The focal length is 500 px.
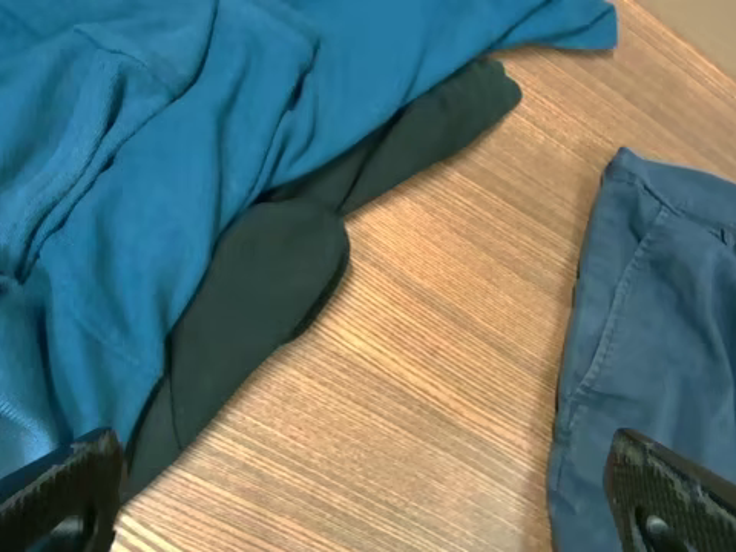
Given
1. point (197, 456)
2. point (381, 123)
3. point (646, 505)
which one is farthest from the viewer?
point (381, 123)

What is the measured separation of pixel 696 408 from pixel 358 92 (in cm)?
29.7

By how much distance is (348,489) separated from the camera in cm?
25.8

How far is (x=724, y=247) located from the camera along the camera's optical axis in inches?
13.90

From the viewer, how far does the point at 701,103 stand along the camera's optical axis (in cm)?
41.1

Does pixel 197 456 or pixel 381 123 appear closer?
pixel 197 456

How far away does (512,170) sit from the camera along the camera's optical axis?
33.8 centimetres

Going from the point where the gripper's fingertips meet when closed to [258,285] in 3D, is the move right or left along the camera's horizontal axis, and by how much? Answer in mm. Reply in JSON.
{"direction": "left", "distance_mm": 51}

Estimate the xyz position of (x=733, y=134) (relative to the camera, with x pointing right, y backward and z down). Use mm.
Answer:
(307, -413, -119)

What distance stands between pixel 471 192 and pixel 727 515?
27.4cm

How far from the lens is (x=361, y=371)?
274 mm

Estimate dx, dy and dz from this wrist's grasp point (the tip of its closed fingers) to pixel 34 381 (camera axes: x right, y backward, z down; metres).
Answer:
(-0.126, -0.092, 0.006)

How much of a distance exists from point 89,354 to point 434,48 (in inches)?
9.91

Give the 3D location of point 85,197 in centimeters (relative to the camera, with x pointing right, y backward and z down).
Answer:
(-12.5, -21.9, -3.5)

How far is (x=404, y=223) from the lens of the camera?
0.30m

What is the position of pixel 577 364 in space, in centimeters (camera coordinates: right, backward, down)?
(12.9, -30.5, 5.4)

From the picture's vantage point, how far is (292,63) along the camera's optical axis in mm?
264

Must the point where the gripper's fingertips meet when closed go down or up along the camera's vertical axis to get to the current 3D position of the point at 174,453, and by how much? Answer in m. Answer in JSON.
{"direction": "down", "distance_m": 0.047}

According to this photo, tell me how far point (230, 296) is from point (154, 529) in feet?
0.37

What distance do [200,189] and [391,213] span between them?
0.12 m

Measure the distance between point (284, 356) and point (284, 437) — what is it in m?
0.04

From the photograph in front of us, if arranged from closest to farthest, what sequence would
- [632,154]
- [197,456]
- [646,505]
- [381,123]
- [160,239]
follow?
[646,505] → [160,239] → [197,456] → [381,123] → [632,154]

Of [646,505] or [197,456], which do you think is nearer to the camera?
[646,505]

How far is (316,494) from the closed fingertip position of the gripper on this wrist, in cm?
17.8

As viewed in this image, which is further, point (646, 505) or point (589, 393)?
point (589, 393)

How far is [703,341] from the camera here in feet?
1.10

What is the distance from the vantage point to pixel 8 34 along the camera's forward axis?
234 mm
